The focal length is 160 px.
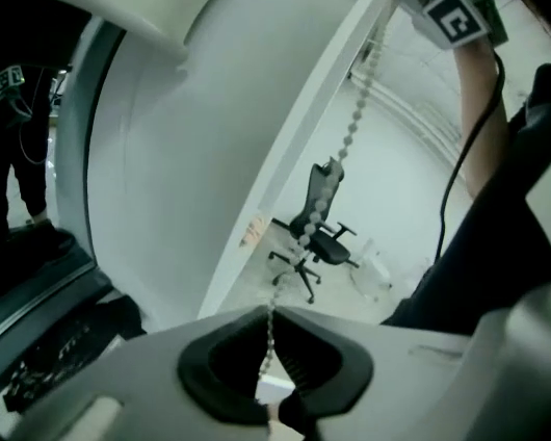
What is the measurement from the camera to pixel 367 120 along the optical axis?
1966mm

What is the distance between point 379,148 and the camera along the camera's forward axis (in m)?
2.146

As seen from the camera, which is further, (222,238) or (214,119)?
(222,238)

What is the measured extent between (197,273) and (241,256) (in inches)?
22.56

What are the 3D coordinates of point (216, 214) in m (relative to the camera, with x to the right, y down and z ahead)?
(-0.071, -0.007, 0.181)

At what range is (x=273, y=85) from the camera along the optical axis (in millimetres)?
128

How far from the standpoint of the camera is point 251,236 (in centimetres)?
83.9

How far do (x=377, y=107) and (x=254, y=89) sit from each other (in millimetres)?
2753

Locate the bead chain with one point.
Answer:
(347, 141)

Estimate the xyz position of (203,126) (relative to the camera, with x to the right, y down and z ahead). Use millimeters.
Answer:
(-77, -104, 148)

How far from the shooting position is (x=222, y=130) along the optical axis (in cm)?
14.7

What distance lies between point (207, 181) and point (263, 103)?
102 millimetres

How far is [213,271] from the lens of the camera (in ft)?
0.697

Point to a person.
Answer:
[8, 141]

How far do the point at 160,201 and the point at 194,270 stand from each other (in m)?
0.116

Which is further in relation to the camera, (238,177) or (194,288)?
(194,288)

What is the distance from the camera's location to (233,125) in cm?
14.5

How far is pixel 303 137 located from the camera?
0.842 m

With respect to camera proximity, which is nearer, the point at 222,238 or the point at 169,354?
the point at 169,354
